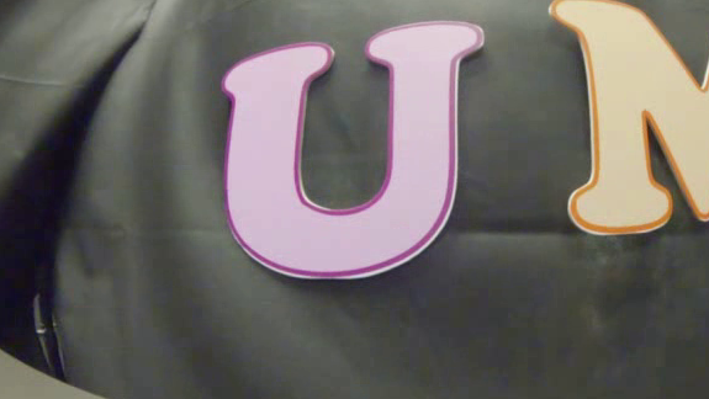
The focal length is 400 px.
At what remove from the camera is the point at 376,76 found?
1.242ft

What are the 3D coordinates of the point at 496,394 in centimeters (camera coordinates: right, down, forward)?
(10.6, 18.5, 28.1)

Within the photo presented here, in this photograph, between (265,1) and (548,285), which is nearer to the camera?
(548,285)

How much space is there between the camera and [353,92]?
0.380 metres

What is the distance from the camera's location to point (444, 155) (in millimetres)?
335

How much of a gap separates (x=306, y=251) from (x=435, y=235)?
11.4 centimetres

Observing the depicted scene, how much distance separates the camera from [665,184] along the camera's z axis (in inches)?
10.99

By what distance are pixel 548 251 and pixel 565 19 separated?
0.277m

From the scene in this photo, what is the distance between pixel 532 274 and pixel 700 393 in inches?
8.75

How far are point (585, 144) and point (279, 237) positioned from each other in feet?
0.934

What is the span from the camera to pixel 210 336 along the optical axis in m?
0.370

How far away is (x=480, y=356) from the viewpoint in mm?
292

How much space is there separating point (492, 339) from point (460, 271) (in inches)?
2.73

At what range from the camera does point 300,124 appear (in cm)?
38.1

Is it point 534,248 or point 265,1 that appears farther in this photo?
point 265,1

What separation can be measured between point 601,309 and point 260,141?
0.361 meters

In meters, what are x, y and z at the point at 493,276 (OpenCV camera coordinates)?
(0.110, 0.071, 0.303)

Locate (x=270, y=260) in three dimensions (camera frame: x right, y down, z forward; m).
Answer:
(-0.079, 0.059, 0.362)

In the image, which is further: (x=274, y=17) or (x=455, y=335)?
(x=274, y=17)

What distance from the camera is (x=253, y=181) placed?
386 millimetres

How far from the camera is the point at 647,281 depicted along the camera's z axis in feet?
0.874
